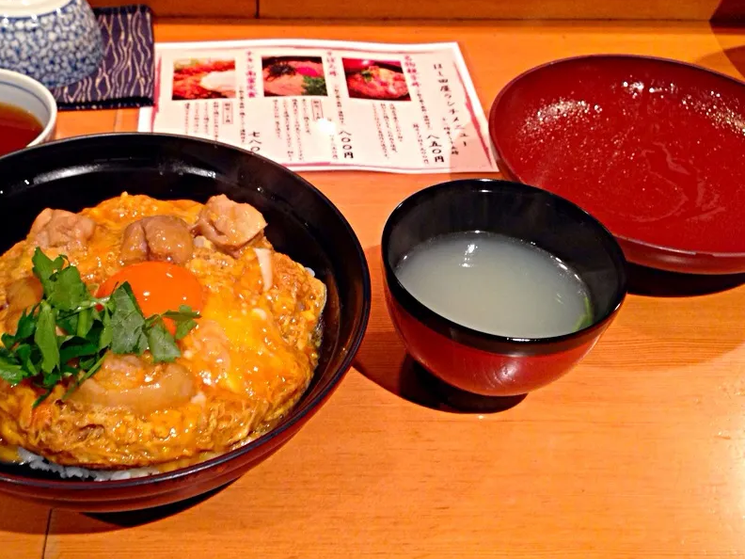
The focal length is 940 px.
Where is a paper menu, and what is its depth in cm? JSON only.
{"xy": [325, 104], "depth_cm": 56.8}
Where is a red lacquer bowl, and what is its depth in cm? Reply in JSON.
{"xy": [518, 223], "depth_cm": 41.7}
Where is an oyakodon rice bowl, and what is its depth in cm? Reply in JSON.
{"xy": [134, 338], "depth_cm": 35.5}
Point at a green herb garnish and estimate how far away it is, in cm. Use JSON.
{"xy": [81, 330], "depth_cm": 35.1}
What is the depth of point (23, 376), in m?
0.35
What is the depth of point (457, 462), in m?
0.39
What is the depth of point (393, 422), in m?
0.41
